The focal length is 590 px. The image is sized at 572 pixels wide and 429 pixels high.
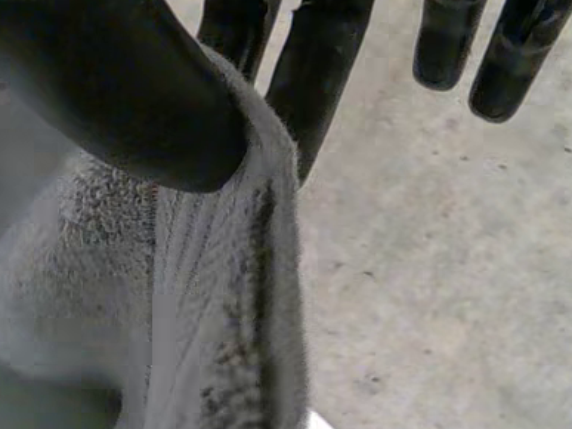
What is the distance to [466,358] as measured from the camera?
0.61 meters

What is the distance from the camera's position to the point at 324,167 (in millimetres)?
697

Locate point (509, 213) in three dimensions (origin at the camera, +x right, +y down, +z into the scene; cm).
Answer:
(22.9, 0.0, 60.7)

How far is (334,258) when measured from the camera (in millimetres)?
682

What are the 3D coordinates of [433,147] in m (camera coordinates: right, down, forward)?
(0.161, -0.073, 0.645)

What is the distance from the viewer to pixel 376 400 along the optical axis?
0.65m

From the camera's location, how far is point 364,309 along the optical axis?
0.66 m

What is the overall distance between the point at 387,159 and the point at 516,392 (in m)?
0.28

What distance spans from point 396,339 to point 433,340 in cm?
4.0

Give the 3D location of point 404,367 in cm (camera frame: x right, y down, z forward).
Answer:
(13.0, 16.8, 63.8)

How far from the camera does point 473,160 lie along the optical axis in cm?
62.6

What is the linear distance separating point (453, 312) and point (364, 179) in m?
0.18

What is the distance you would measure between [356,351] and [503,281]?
0.579 feet

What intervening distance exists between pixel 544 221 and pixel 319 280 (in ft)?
0.82

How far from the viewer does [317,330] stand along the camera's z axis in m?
0.68

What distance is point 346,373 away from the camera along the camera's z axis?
2.178 ft

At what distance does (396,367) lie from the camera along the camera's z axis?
641mm

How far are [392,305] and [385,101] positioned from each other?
9.07 inches
